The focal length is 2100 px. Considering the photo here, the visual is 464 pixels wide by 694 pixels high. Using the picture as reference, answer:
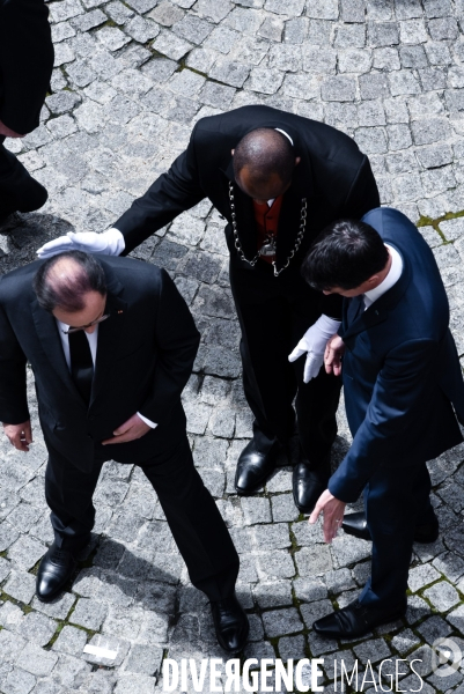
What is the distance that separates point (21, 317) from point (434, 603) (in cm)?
326

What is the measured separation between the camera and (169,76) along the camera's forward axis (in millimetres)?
15109

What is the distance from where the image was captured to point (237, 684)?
1077cm

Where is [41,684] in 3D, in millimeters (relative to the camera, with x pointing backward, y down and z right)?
(-10719, 1721, -974)

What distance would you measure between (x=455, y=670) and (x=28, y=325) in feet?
10.2

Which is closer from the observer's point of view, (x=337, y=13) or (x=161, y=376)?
(x=161, y=376)

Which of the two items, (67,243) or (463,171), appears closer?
(67,243)

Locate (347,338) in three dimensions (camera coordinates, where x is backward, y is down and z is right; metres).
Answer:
(-9.10, -0.04, 0.50)

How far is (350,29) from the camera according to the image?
1540cm

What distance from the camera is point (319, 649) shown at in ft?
35.9

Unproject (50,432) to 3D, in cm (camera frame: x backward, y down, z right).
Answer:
(-980, 40, -85)

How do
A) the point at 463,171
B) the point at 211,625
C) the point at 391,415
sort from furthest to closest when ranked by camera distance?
the point at 463,171 > the point at 211,625 > the point at 391,415

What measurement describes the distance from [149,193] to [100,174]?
4085 mm

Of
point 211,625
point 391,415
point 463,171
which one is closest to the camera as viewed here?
point 391,415

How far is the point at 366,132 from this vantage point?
1454cm

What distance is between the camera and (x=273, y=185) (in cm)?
899

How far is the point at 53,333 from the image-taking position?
8922 millimetres

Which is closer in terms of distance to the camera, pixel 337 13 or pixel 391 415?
pixel 391 415

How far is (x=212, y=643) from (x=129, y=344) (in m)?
2.53

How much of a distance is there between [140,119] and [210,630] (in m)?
4.86

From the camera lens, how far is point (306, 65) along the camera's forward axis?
15.1 meters

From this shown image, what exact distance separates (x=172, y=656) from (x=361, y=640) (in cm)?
99

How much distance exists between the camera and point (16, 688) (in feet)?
35.1
